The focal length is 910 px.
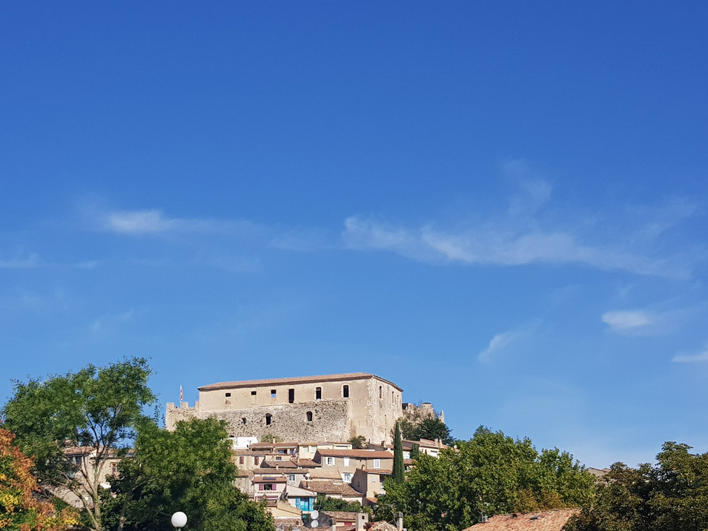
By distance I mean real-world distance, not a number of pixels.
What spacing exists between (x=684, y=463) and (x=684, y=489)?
2.60ft

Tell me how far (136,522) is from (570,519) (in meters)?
22.4

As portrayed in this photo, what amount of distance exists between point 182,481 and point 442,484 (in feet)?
87.4

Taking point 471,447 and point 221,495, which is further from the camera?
point 471,447

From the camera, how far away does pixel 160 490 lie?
42991mm

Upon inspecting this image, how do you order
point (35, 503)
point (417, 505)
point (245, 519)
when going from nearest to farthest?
1. point (35, 503)
2. point (245, 519)
3. point (417, 505)

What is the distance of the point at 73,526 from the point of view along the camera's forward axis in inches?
1729

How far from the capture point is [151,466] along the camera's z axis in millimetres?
41281

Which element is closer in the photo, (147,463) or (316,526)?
(147,463)

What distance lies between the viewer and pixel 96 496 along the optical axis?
4289 cm

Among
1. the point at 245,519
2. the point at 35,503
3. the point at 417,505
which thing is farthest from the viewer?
the point at 417,505

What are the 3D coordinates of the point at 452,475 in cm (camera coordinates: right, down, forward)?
(697, 1480, 6386)

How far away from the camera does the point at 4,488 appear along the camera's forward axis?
124 ft

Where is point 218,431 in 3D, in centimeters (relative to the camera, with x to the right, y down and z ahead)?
(-654, 803, 4383)

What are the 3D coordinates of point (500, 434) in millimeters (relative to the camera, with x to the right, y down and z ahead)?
(11143, 12803, 68546)

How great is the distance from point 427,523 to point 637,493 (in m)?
33.0

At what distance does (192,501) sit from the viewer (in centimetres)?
4139

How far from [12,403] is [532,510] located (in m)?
27.8

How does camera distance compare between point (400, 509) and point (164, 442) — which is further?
point (400, 509)

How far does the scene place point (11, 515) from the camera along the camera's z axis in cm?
3802

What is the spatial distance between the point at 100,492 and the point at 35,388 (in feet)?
21.6

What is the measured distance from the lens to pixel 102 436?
4321cm

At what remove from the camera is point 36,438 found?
135 ft
